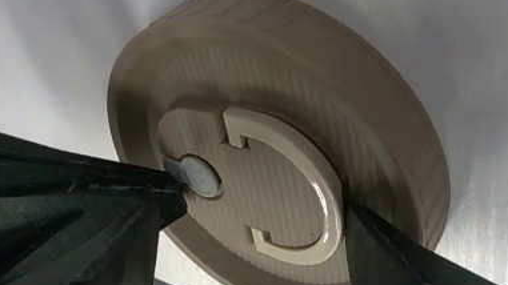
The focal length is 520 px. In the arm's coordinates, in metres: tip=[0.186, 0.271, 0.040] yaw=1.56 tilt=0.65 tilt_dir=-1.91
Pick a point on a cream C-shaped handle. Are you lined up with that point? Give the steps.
Cream C-shaped handle: at (246, 124)
Where the gripper would land, going straight down: (278, 188)
Error right in the image ~ -0.010 m
Error up in the image ~ 0.021 m
Image right, in the arm's axes = (cos(yaw), sin(yaw)) = (cos(1.56), sin(1.56)) = (0.011, 1.000)
Image up, in the arm's axes = (-sin(yaw), cos(yaw)) = (-1.000, 0.011)
Move = error right * image right + error up * image up = -0.010 * (0.011, 1.000) + 0.021 * (-1.000, 0.011) = (-0.021, -0.010) m
New position = tip + move = (0.186, 0.271) + (-0.021, -0.010) = (0.165, 0.261) m
Distance to move = sqrt((-0.021)**2 + (-0.010)**2) = 0.023 m
Lined up (within 0.02 m)? 0.023 >= 0.02, so no
